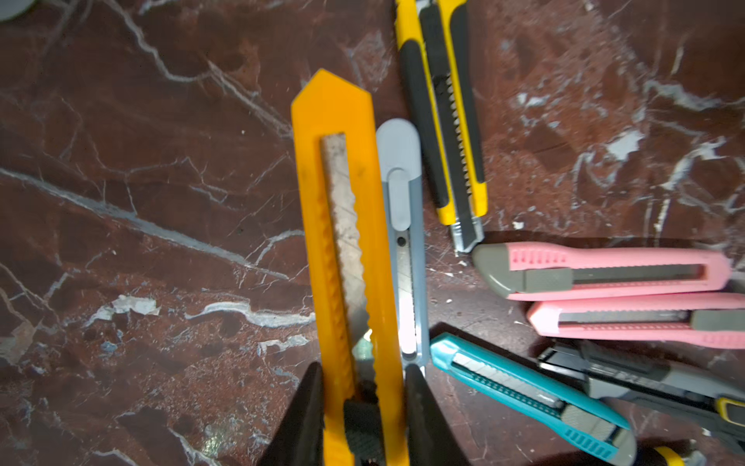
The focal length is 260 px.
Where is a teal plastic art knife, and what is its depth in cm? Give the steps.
Location: (588, 424)
Edges: (432, 340), (636, 450)
Span in the image = sqrt((636 - 432)^2 + (450 - 340)^2) = 232 px
True span: about 15.6 cm
Depth = focal length * true span / span in the image = 260 * 15.6 / 232 = 17.5 cm
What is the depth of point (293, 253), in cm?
17.3
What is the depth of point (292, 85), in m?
0.159
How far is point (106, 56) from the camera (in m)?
0.158
